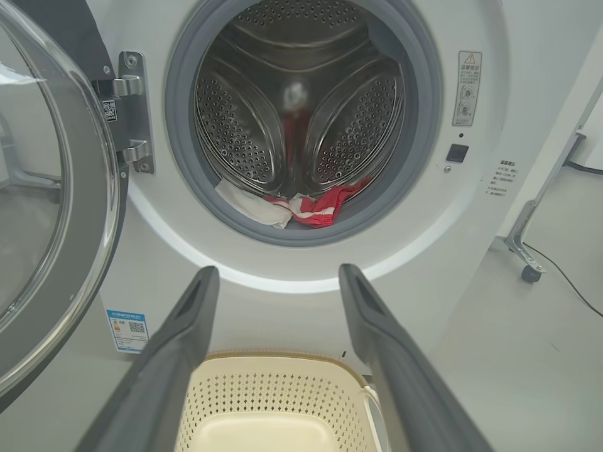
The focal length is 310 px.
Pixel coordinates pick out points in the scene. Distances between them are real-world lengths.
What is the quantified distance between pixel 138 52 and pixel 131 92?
44mm

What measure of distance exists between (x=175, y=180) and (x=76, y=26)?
0.653 feet

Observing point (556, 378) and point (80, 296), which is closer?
point (80, 296)

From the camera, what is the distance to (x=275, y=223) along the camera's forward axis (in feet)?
1.51

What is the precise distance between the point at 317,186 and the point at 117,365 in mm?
496

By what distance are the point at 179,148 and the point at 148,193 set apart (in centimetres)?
7.7

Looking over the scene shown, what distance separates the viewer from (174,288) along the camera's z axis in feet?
1.55

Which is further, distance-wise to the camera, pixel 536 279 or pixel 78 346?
pixel 536 279

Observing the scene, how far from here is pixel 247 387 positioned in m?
0.48

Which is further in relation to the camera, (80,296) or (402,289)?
(402,289)

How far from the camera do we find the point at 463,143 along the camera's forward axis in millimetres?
406

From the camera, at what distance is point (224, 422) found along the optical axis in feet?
1.54

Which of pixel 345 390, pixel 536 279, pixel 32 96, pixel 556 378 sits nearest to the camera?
pixel 32 96

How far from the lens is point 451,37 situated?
0.35 m

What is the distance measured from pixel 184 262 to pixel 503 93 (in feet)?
1.54

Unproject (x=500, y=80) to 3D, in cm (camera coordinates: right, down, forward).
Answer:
(22.5, -16.5, 36.5)

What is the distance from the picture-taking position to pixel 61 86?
0.21 metres

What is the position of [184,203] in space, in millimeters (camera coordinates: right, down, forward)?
(-165, -32, 425)

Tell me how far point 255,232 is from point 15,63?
0.32 meters

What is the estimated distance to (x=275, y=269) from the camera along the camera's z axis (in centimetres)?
48.3

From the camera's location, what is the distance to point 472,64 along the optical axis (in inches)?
14.33

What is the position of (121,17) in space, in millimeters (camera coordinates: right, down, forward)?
(-190, -222, 310)

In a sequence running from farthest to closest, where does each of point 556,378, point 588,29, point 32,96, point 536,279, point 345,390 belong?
point 536,279 > point 556,378 > point 345,390 > point 588,29 > point 32,96
